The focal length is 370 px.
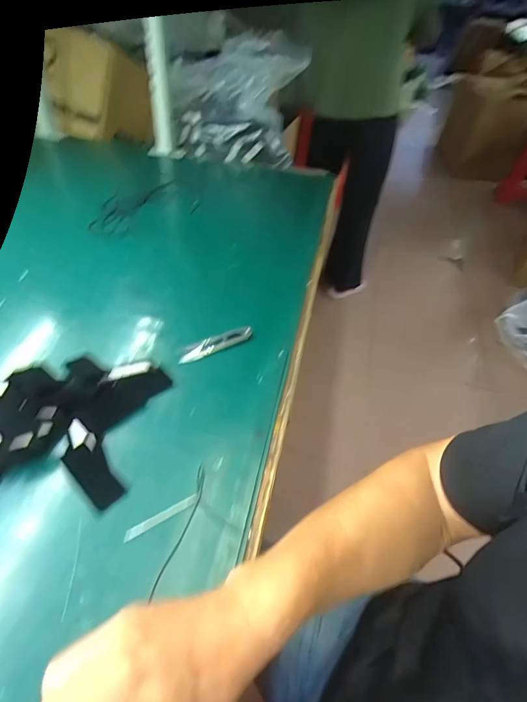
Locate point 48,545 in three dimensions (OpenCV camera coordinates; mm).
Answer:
(-189, 171, 329)

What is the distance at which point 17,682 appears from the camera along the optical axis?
26.4 cm

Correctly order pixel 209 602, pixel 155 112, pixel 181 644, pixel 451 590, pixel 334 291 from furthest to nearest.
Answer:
pixel 334 291 > pixel 155 112 > pixel 451 590 > pixel 209 602 > pixel 181 644

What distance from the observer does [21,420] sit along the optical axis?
381 millimetres

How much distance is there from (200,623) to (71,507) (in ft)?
0.61

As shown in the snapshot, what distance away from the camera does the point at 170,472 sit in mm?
379

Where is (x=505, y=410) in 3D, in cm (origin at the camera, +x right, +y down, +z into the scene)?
(112.2, 27.6, 174.0)

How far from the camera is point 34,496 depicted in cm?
35.3

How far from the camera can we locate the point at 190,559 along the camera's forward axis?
1.079 feet

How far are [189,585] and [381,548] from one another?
0.16 meters

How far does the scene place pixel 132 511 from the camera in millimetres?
353

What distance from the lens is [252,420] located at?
1.389 feet

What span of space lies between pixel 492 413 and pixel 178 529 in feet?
6.08

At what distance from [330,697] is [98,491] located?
0.30 meters

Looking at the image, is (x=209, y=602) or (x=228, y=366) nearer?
(x=209, y=602)

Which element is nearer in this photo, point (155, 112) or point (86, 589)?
point (86, 589)

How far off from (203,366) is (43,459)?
19.7 cm

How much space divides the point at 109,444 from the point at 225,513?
5.81 inches

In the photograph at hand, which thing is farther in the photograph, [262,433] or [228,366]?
[228,366]

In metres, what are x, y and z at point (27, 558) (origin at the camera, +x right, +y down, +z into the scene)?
(-0.203, 0.178, 0.321)

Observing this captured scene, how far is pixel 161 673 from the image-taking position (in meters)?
0.20

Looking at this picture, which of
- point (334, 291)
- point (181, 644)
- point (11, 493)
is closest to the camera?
point (181, 644)

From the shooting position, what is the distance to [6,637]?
0.927ft
